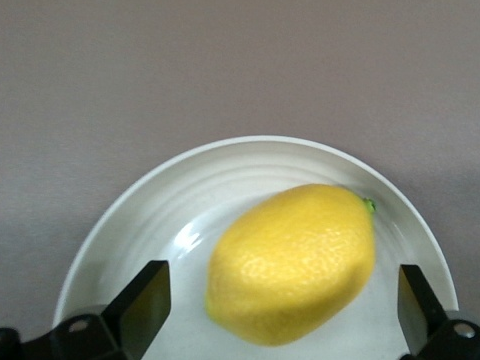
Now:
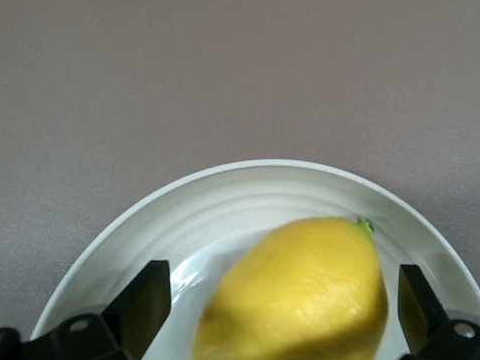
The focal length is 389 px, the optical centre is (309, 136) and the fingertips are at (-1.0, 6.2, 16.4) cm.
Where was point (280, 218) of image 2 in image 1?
[278, 185]
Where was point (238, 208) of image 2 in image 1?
[242, 176]
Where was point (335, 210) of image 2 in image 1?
[326, 181]
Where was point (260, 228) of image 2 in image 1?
[261, 193]
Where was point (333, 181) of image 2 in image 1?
[326, 157]
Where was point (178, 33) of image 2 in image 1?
[191, 16]
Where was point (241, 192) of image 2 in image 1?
[245, 162]
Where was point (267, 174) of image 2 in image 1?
[268, 148]
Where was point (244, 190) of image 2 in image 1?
[248, 161]
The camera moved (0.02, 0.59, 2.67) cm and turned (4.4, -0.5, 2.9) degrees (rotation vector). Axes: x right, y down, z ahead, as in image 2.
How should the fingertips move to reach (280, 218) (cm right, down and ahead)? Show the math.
In image 1: (278, 185)
Lens distortion: small
Without the rotation = (278, 185) rotated by (-4.4, 0.5, -2.9) degrees = (284, 217)
Shift in x = 284 - 280 = 4 px, too small to triangulate
Depth by eye: about 18.2 cm
Right of the camera = (x - centre x) * depth / focal length = (280 - 309) * 18.2 / 389 = -1.4 cm
Down from the camera = (y - centre y) * depth / focal length = (218 - 136) * 18.2 / 389 = 3.8 cm
Offset = (right, down, depth) - fingertips = (-1.4, 3.8, 18.2) - (-1.0, 6.2, 16.4) = (-0.4, -2.4, 1.8) cm
Between the fingers? no
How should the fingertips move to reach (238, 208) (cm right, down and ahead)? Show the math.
In image 1: (242, 176)
Lens distortion: small
Without the rotation = (242, 176) rotated by (-4.4, 0.5, -2.9) degrees = (248, 210)
Shift in x = 248 - 238 = 10 px
Pixels from centre = 248 - 309 = -61 px
Depth = (focal length * move right - pixels from centre * move ahead) / shift = (389 * 0.02 - (-61) * 2.67) / 10 = (7.78 - (-162.87)) / 10 = 170.65 / 10 = 17.1 cm
Right of the camera = (x - centre x) * depth / focal length = (238 - 309) * 17.1 / 389 = -3.1 cm
Down from the camera = (y - centre y) * depth / focal length = (208 - 136) * 17.1 / 389 = 3.2 cm
Offset = (right, down, depth) - fingertips = (-3.1, 3.2, 17.1) - (-1.0, 6.2, 16.4) = (-2.1, -3.0, 0.7) cm
Between the fingers? no
